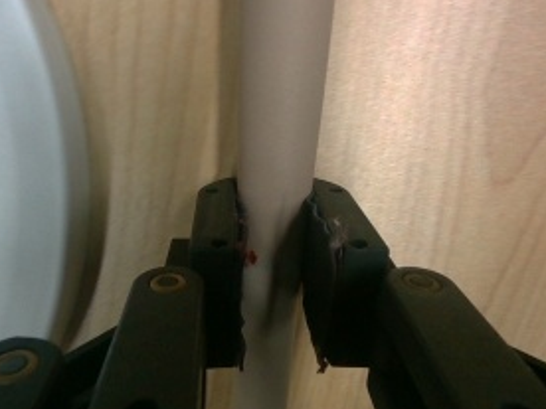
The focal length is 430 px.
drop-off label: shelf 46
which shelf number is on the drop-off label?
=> the label says shelf 46.
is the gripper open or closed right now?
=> it's closed around a pale rod-shaped thing.
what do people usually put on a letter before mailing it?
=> a postage stamp
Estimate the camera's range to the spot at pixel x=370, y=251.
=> 7.4cm.
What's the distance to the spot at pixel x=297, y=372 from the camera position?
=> 11.5cm.
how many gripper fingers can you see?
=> there are two gripper fingers.
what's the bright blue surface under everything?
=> it's not blue, it's light wood-grain
